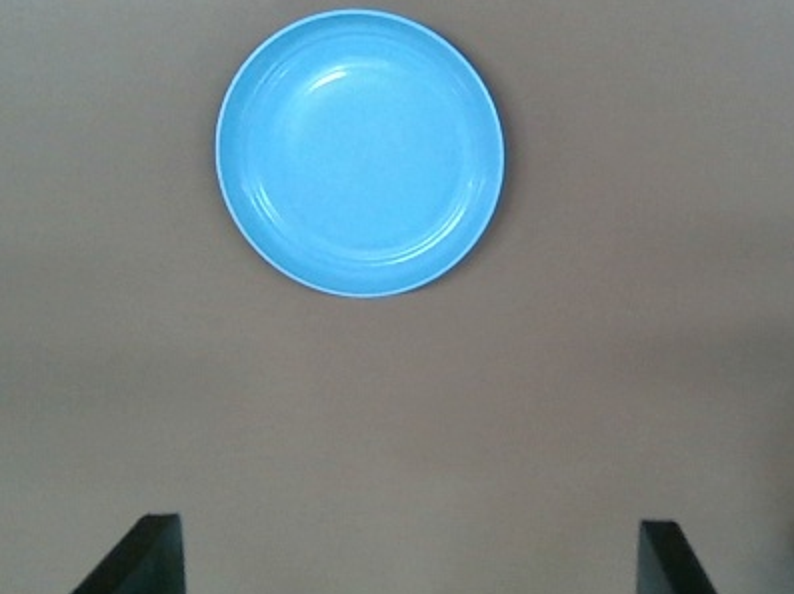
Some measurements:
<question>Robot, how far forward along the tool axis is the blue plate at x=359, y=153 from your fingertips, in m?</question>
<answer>0.40 m</answer>
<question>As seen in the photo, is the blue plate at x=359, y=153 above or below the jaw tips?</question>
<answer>Above</answer>
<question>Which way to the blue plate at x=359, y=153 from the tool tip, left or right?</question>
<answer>Left</answer>
